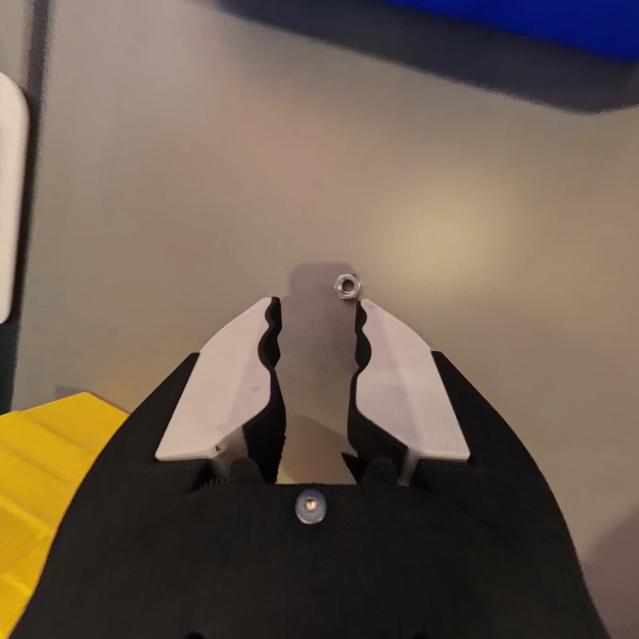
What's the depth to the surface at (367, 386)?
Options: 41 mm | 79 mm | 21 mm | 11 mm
79 mm
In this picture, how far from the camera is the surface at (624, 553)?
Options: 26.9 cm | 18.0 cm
18.0 cm
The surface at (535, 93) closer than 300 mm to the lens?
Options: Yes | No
Yes
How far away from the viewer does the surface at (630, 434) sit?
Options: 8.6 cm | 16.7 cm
16.7 cm
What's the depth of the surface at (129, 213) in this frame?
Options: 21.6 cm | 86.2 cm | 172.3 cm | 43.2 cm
21.6 cm
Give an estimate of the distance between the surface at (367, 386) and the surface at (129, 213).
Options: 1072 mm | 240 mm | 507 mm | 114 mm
240 mm
